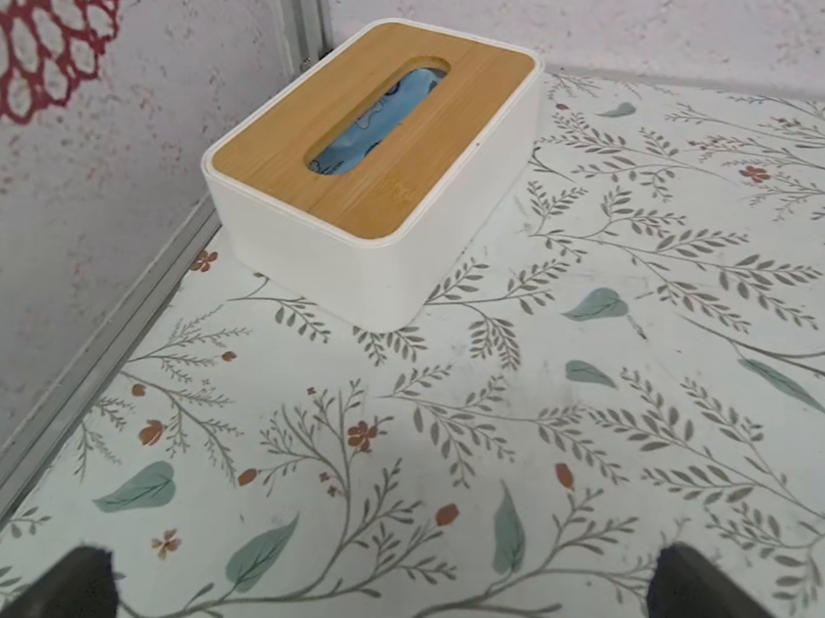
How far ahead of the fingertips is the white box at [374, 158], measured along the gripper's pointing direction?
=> 0.21 m
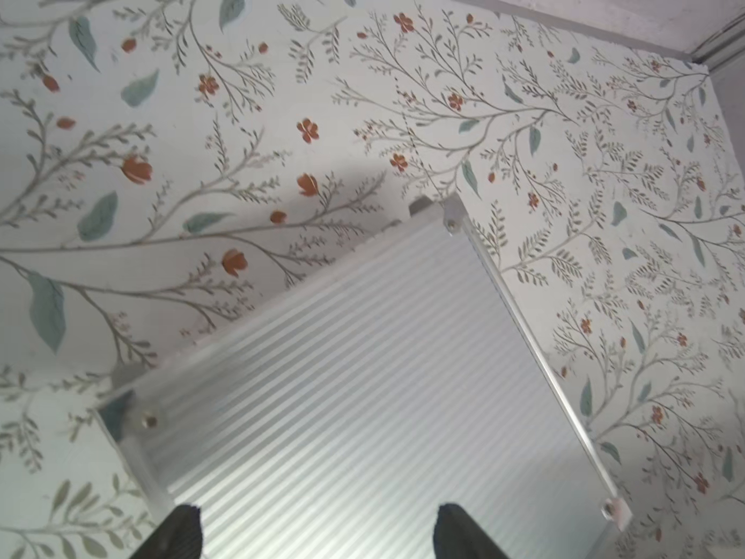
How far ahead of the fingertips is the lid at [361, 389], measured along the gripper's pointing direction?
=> 0.07 m
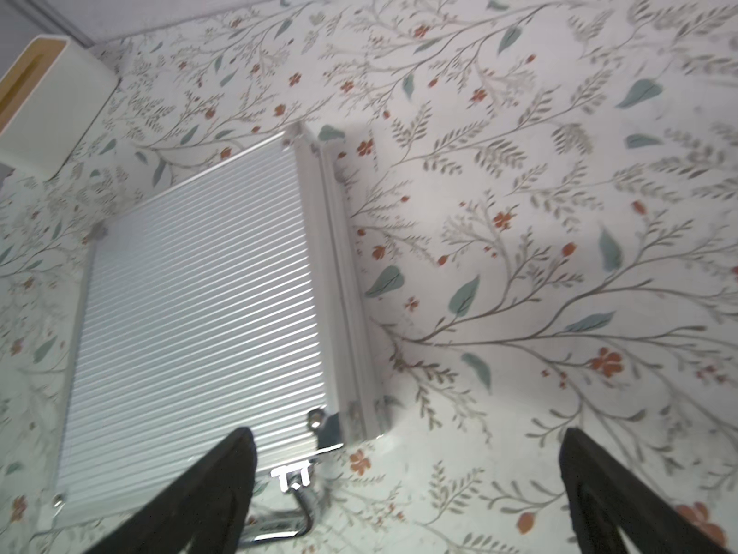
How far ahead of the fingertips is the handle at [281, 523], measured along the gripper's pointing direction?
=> 0.05 m
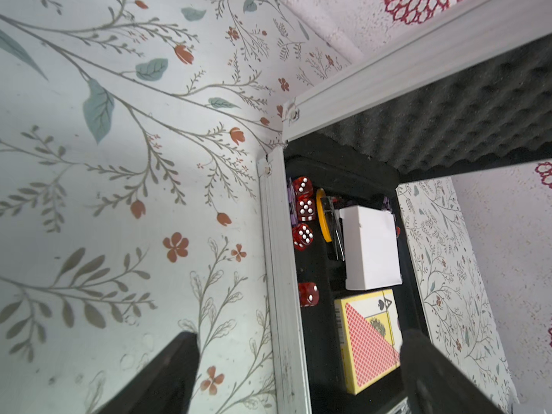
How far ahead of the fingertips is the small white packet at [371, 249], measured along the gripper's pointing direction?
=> 0.14 m
